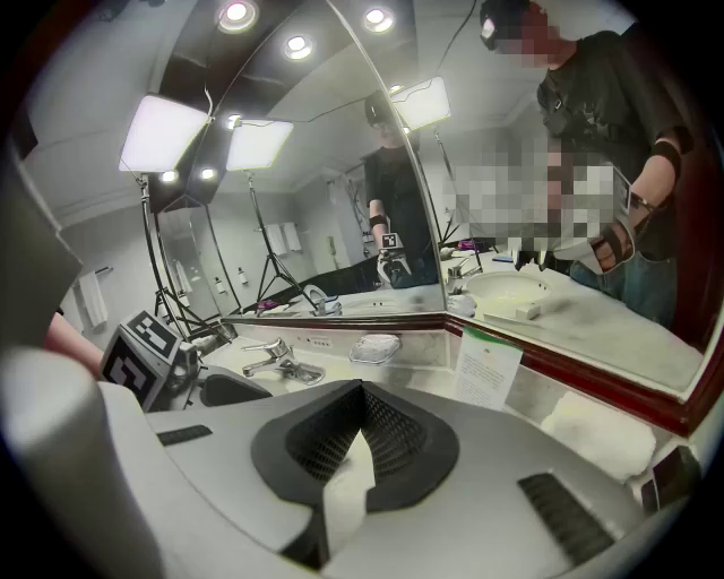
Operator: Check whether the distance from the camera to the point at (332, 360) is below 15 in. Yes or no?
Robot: No
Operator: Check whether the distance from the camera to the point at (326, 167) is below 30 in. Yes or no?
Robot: No
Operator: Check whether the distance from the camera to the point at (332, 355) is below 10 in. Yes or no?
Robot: No
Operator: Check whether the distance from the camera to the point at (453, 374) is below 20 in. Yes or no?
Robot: Yes
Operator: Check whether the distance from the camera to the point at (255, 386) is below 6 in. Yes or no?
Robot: No
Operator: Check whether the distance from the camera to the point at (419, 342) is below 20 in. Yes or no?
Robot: Yes
